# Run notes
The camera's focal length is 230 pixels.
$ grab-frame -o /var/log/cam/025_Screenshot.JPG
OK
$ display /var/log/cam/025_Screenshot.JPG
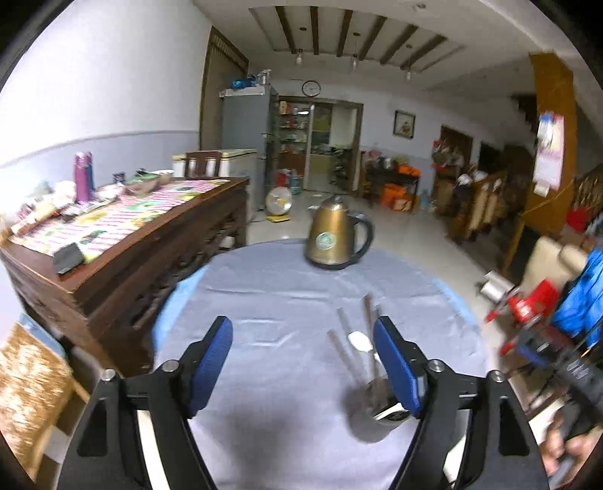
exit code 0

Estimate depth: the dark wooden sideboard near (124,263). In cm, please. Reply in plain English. Around 35.1cm.
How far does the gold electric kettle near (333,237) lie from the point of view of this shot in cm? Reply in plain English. Maybe 70.3cm.
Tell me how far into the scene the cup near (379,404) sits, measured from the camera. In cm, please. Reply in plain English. Its depth is about 26.3cm.
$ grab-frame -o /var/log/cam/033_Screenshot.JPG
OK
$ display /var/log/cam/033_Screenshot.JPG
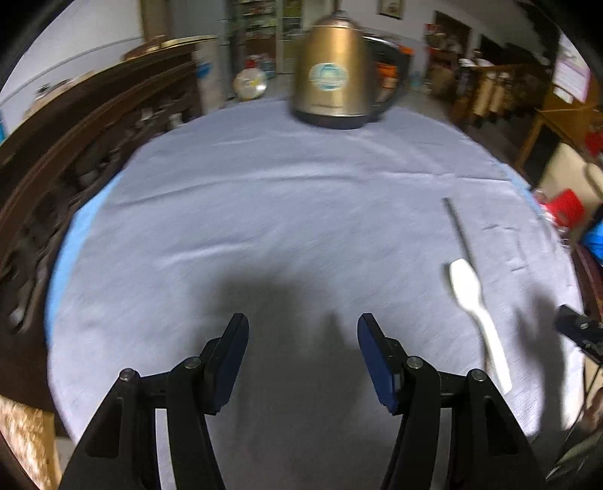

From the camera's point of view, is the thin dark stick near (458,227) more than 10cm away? yes
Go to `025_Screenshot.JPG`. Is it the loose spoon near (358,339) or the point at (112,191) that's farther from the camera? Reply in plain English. It's the point at (112,191).
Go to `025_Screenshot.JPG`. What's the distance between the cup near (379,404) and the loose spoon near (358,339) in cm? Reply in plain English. About 22.3cm apart.
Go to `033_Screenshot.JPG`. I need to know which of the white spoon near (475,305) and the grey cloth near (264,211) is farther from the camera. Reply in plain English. The grey cloth is the farther one.
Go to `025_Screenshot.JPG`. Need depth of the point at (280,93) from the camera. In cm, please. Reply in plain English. About 386.2cm from the camera.
